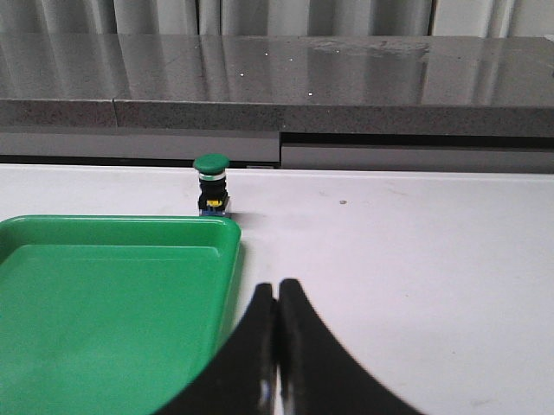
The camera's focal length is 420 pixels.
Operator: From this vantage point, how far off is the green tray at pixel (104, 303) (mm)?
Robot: ~370 millimetres
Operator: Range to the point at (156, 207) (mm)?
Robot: ~513 millimetres
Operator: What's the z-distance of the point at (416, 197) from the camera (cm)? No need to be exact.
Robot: ~53 centimetres
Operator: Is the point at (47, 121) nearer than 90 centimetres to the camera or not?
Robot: yes
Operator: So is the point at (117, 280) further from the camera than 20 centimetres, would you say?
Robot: yes
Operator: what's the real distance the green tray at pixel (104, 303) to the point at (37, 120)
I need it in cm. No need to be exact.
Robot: ~38 centimetres
